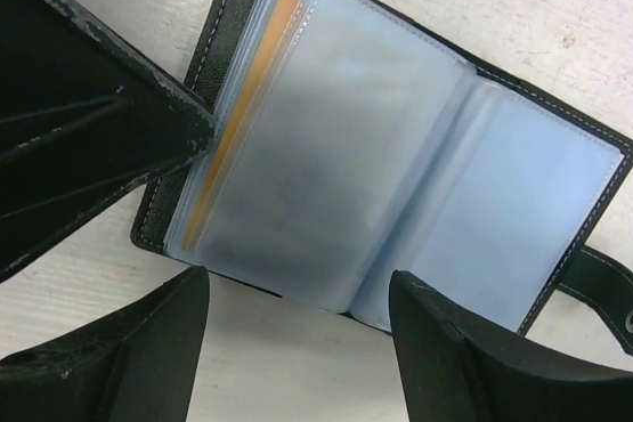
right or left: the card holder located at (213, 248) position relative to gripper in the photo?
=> left
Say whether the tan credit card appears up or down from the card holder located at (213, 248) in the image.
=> up
